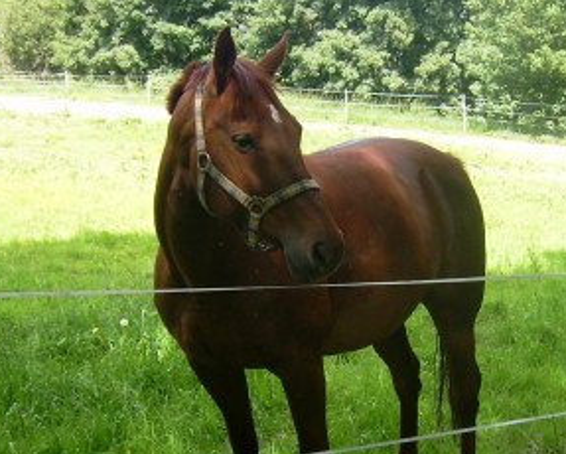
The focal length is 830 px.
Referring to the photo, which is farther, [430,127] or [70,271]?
[430,127]

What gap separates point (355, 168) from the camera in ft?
13.9

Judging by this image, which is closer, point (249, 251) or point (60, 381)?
point (249, 251)

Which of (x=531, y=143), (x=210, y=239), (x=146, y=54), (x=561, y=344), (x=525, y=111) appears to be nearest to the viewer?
(x=210, y=239)

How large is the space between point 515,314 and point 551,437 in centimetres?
248

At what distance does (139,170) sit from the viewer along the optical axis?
17359mm

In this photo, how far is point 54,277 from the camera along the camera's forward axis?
342 inches

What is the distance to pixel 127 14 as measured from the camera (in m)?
48.5

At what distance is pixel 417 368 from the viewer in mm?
4780

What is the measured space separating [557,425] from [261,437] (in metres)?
1.91

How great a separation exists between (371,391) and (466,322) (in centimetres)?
135

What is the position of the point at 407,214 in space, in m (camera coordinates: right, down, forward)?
(0.64, -0.07, 4.26)

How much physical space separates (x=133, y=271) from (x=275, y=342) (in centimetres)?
584

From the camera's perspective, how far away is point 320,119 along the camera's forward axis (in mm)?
32237

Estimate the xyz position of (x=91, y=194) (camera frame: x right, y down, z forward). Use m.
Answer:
(-3.10, -0.52, 14.15)

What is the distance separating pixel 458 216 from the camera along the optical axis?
467 cm

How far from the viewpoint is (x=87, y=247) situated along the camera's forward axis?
33.2 ft

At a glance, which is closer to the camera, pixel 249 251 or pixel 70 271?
pixel 249 251

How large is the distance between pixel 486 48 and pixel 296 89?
877 cm

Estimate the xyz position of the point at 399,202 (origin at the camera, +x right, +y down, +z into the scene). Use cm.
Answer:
(60, -13, 425)

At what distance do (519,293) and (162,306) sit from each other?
5428 millimetres

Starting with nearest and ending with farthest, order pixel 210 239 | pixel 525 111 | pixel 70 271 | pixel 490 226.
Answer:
1. pixel 210 239
2. pixel 70 271
3. pixel 490 226
4. pixel 525 111

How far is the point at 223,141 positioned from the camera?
3163 millimetres
